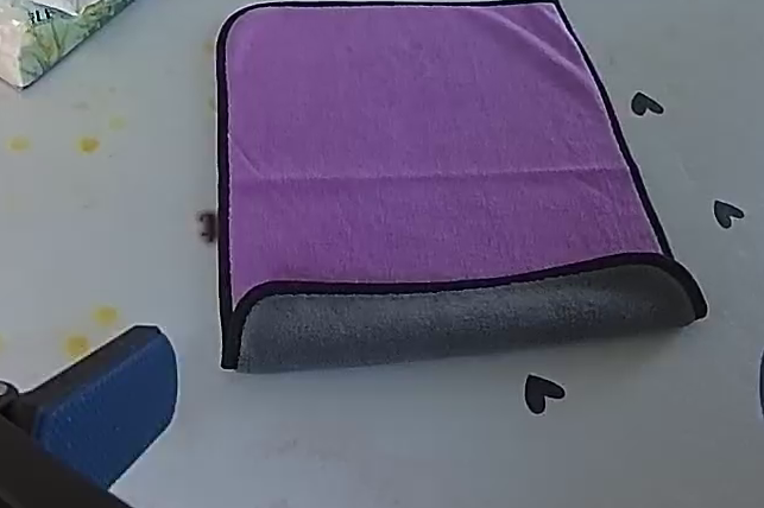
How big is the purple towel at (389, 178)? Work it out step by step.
Real span ≈ 29.5 cm
Endpoints: (217, 192), (632, 160)
Apparent span = √((632 - 217)² + (192 - 160)²) = 416 px
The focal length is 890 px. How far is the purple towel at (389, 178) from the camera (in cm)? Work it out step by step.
Depth = focal length · real span / apparent span = 890 · 29.5 / 416 = 63.1 cm
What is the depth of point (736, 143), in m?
0.68
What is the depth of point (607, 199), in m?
0.61
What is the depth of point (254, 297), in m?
0.48
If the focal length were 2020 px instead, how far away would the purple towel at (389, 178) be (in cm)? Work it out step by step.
Depth = focal length · real span / apparent span = 2020 · 29.5 / 416 = 143.2 cm
